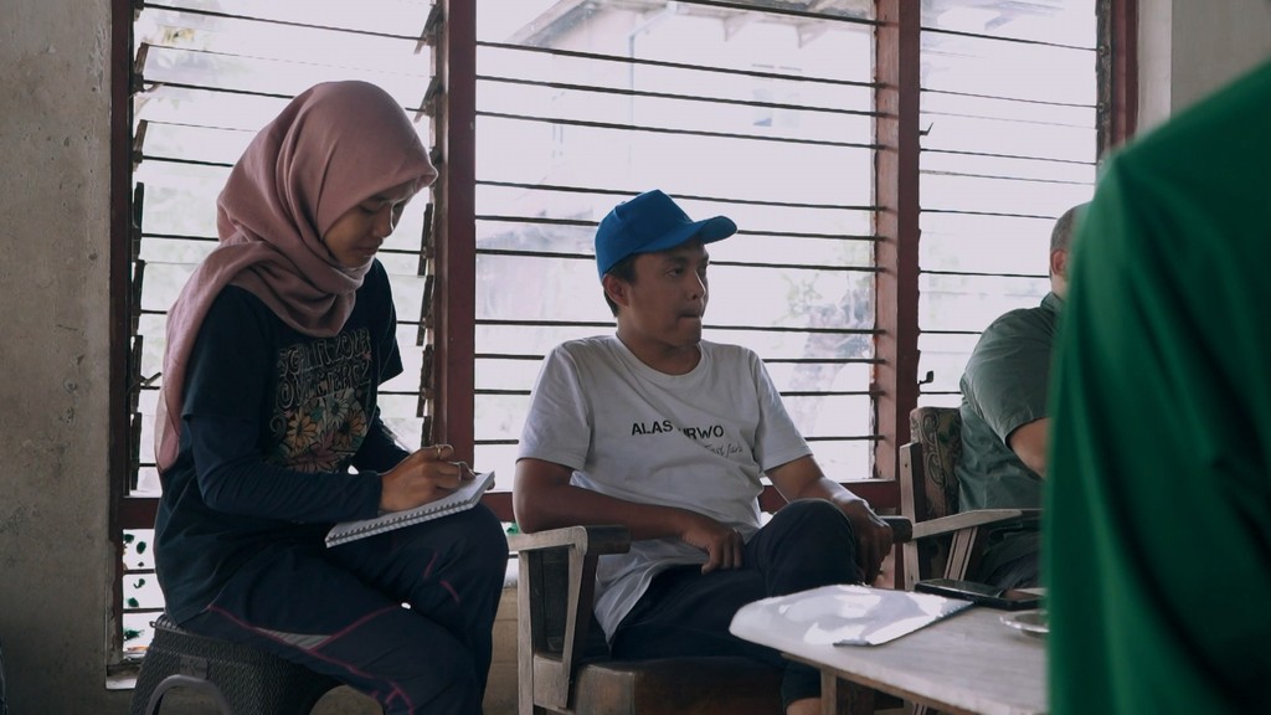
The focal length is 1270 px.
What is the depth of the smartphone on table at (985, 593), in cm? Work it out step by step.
Opposite edges: (919, 581), (1040, 607)
Actual span ≈ 19.0 cm
Span in the image = sqrt((1040 - 919)^2 + (607 - 581)^2) = 124 px
Distance from the camera = focal length * actual span / span in the image = 1270 * 19.0 / 124 = 194.6 cm
